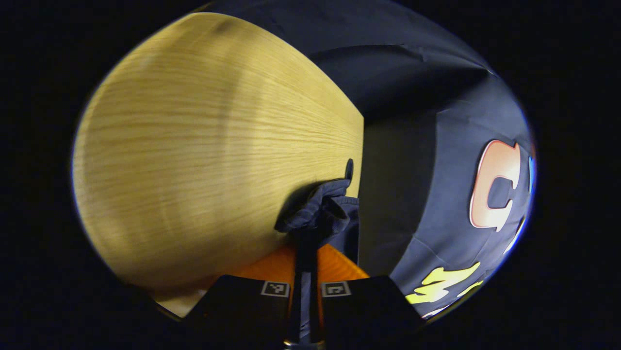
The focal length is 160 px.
Point 333,170 is at a depth of 7.9 in.
The camera is separated from the table located at 194,146 by 2.0 in.
Given point 250,255 and point 302,174, the farther one from the lens is point 302,174.
When point 378,193 and point 255,119 are compared by camera distance, the farther is point 378,193.
distance from point 302,174 to point 378,193 is roughly 10.9 in
The range offset of point 374,223 beyond point 253,159 is 10.7 in.
